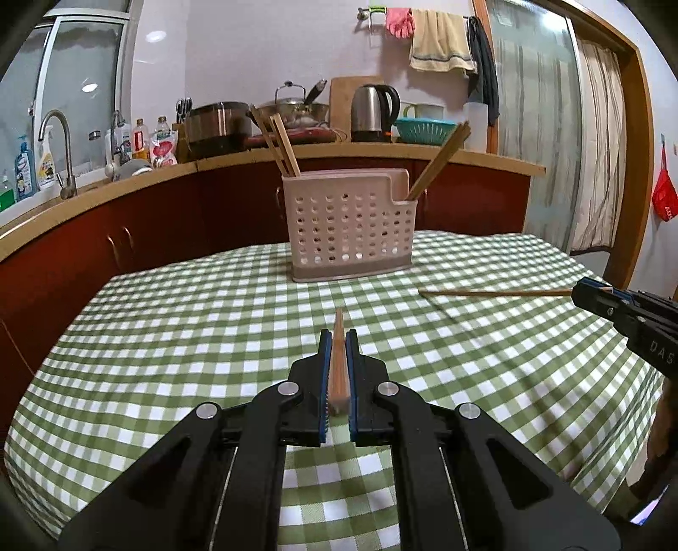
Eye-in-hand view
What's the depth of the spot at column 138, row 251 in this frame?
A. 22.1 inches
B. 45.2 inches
A. 22.1 inches
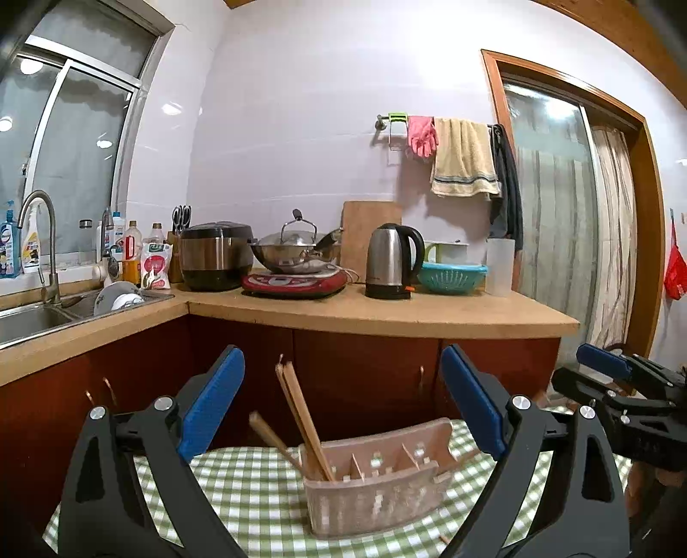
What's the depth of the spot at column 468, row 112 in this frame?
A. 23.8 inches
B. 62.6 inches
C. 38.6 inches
C. 38.6 inches
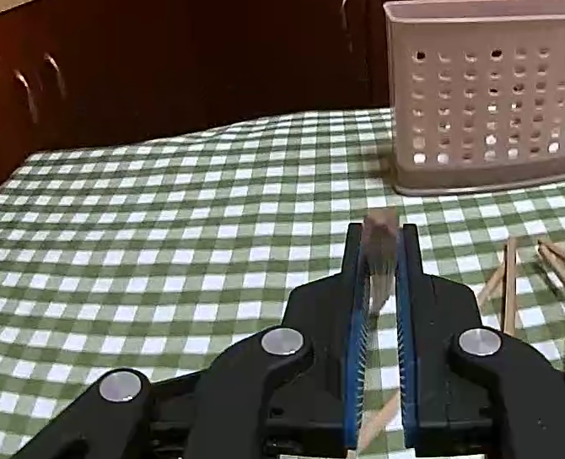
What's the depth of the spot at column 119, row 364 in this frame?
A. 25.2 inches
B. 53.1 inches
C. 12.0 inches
C. 12.0 inches
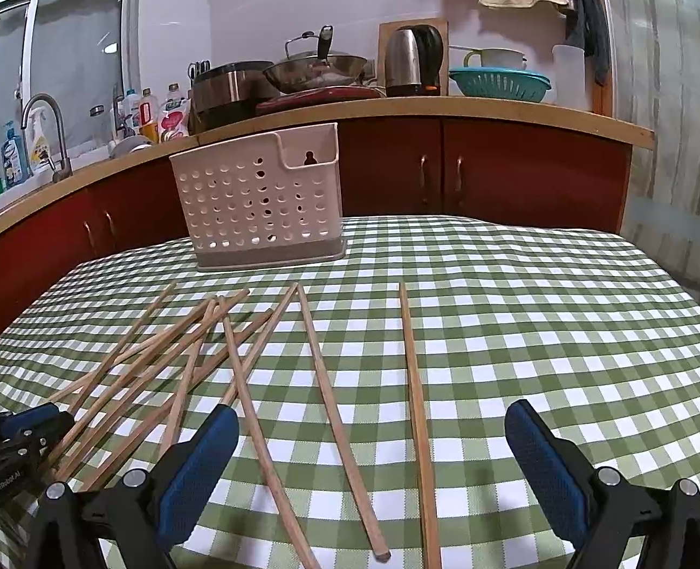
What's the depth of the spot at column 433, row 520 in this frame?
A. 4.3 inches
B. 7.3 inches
A. 4.3 inches
